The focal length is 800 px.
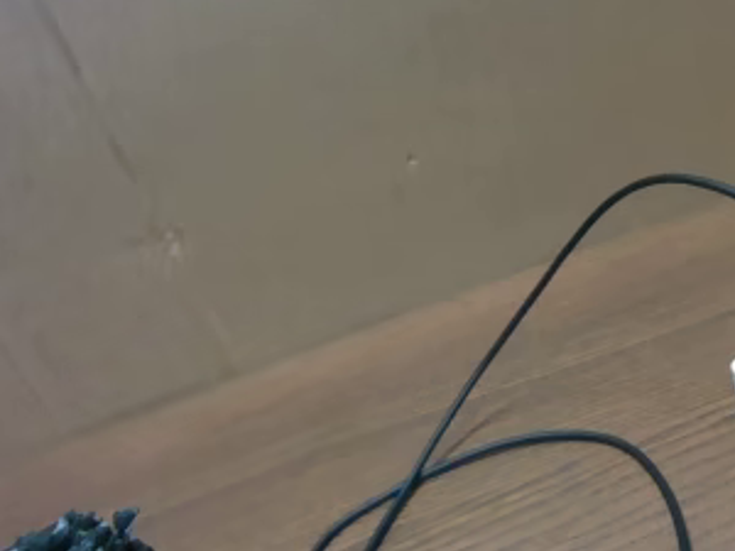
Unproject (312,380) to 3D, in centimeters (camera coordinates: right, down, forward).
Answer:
(-3.7, 7.8, 60.7)

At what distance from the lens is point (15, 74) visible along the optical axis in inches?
23.61

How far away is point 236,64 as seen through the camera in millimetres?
590

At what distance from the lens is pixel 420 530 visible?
40.3 cm

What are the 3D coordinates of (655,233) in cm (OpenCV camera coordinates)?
(22.6, -3.3, 59.7)

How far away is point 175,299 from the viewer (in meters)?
0.654

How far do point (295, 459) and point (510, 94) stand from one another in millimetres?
302

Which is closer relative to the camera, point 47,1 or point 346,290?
point 47,1

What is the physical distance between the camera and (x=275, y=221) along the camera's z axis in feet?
2.065

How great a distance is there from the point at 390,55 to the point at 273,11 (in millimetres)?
86

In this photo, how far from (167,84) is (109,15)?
0.057 m

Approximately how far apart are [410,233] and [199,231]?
0.158 metres

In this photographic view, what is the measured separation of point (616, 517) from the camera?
35.2 cm

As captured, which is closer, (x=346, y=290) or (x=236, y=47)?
(x=236, y=47)

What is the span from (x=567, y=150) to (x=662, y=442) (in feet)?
0.934

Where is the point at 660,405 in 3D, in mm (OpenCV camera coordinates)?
(157, 70, 408)

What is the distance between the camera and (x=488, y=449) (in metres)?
0.438

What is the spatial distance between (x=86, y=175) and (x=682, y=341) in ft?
1.434

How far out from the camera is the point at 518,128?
596 mm

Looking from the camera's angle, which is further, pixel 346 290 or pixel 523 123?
pixel 346 290

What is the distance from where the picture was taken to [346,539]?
1.386ft
